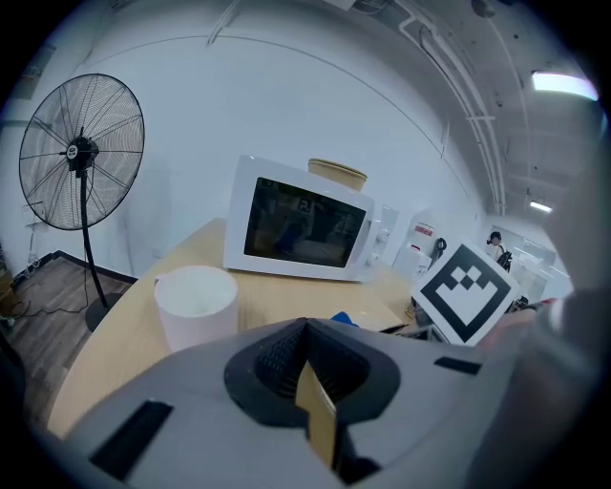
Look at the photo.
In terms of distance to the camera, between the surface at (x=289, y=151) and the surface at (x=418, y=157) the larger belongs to the surface at (x=418, y=157).
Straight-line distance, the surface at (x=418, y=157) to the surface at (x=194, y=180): 205.9 cm.
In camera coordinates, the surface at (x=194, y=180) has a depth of 75.0 cm.
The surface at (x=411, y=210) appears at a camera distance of 138.0 cm.
